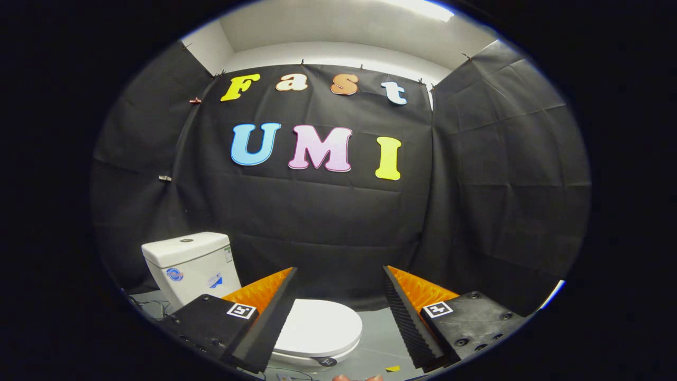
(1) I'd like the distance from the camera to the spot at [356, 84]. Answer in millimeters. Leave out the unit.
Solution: 1050
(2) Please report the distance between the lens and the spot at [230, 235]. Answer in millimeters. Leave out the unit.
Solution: 859
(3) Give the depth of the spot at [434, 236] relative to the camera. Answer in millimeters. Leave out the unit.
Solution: 940
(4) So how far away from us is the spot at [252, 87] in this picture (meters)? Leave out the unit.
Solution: 0.941
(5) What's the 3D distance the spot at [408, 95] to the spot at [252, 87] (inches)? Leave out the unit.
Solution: 49.5
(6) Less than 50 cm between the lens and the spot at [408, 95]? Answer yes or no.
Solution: No.
